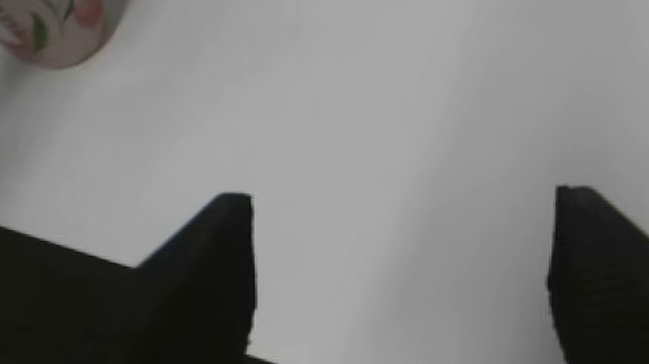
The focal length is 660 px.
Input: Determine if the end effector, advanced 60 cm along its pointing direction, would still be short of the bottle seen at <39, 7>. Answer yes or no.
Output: no
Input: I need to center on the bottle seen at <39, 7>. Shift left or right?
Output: Left, judging by the image.
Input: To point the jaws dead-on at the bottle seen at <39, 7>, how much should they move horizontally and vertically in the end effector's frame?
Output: Shift 19.8 cm to the left and 3.3 cm down.
